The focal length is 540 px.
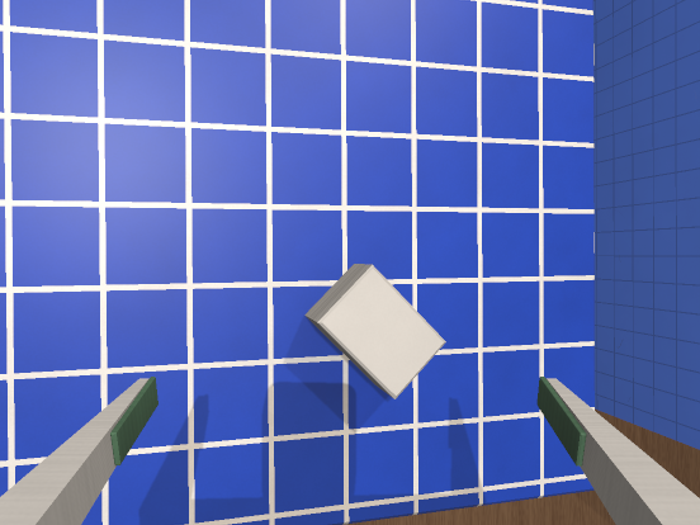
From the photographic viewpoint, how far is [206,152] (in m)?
0.22

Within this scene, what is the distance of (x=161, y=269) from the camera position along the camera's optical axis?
21.7cm

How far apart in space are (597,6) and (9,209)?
454 millimetres

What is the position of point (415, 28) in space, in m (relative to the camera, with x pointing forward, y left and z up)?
(0.245, -0.030, 0.107)

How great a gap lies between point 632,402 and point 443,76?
30.8 centimetres

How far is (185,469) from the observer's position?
0.22 m

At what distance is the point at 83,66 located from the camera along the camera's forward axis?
8.19 inches

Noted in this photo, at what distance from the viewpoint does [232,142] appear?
0.735 feet

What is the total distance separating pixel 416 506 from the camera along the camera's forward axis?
24.9 centimetres

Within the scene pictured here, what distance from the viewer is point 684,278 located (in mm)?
371

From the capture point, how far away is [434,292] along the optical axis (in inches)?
9.84

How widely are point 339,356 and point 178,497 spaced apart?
87mm

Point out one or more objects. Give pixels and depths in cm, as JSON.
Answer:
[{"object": "block", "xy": [375, 329], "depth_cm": 21.3}]

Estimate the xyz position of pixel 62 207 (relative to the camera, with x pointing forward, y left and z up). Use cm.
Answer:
(20.7, 11.2, 2.1)
